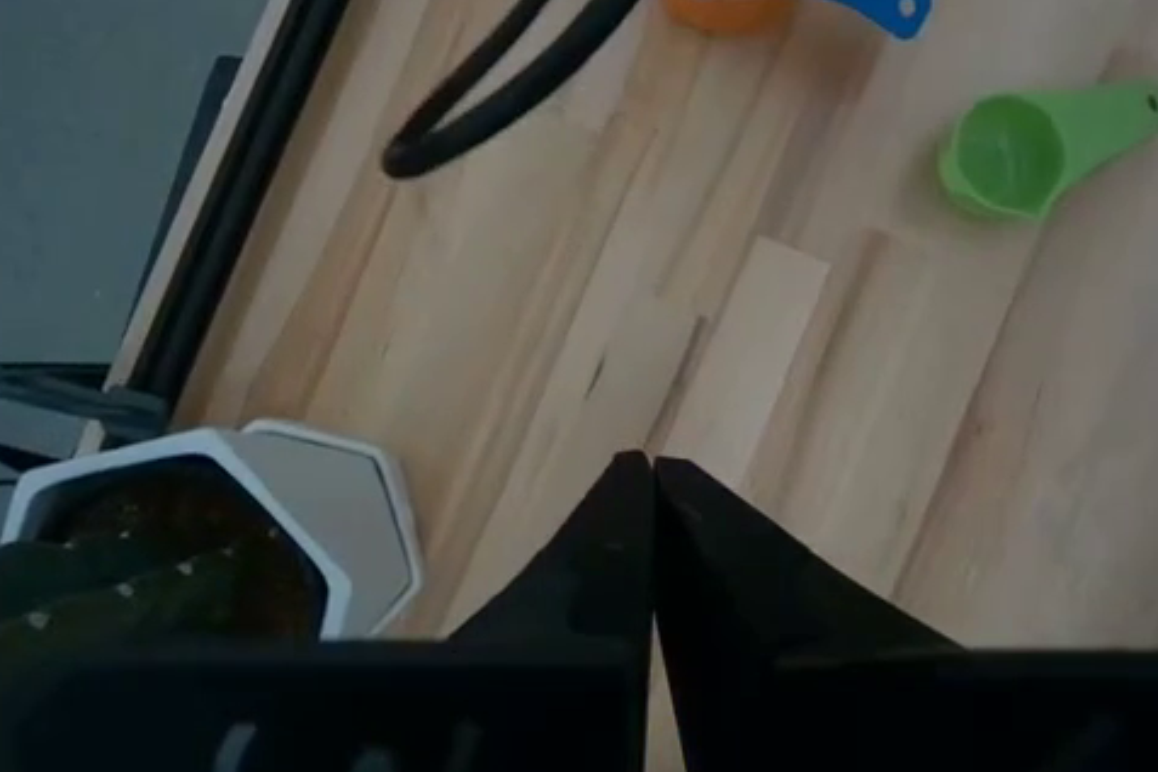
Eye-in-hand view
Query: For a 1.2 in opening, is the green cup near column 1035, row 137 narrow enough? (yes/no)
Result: No
